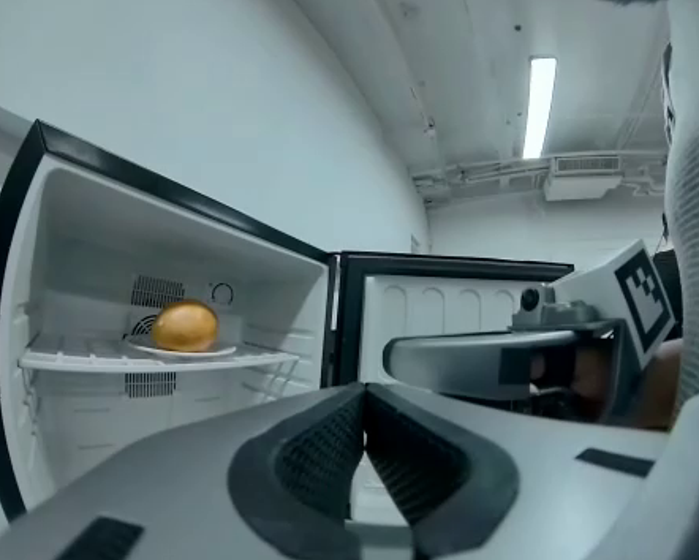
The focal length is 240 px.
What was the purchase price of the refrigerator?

The photograph does not show this.

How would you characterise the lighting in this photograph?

Cool and fairly even.

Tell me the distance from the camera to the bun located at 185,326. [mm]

252

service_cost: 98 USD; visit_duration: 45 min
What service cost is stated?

The stated service cost is 98 USD.

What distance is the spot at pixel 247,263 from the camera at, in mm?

372

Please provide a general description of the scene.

A small refrigerator stands open, with a rounded golden-brown item resting on a white plate on its wire shelf. Dark-tipped gripper jaws occupy the foreground, and another gripper-like device bearing a black-and-white square marker is visible at the right. The surrounding room has pale walls and a lit rectangular ceiling light.

